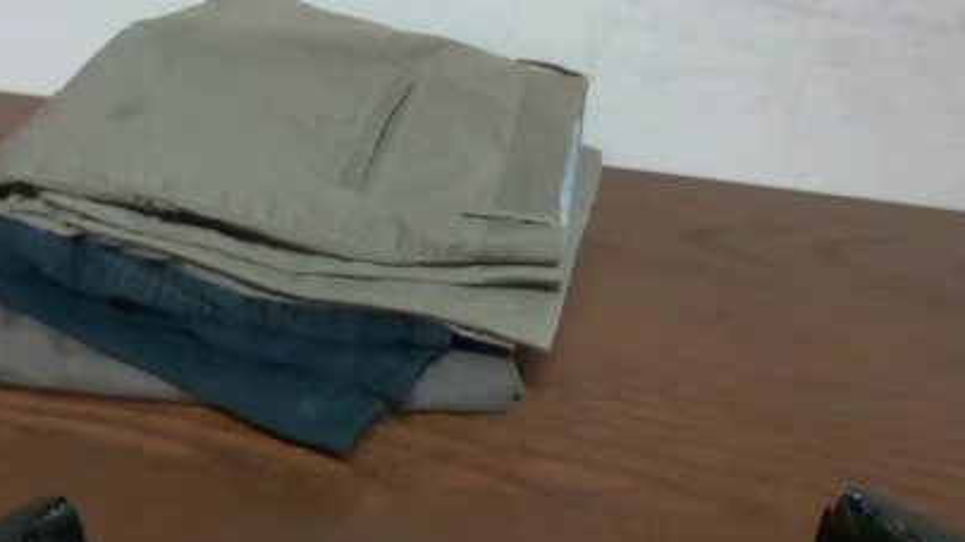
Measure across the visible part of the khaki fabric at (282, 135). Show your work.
True size ≈ 26.2 cm
Opposite edges: (55, 96), (561, 184)
Apparent size = √((561 − 55)² + (184 − 96)²) = 514 px
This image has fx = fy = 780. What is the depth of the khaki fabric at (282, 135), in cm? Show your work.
Distance from the camera = focal length × true size ÷ apparent size = 780 × 26.2 ÷ 514 = 39.8 cm
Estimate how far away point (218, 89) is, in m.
0.417
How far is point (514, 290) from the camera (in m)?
0.358
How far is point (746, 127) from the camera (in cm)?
59.8
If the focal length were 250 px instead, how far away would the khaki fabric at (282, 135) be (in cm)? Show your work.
Distance from the camera = focal length × true size ÷ apparent size = 250 × 26.2 ÷ 514 = 12.7 cm
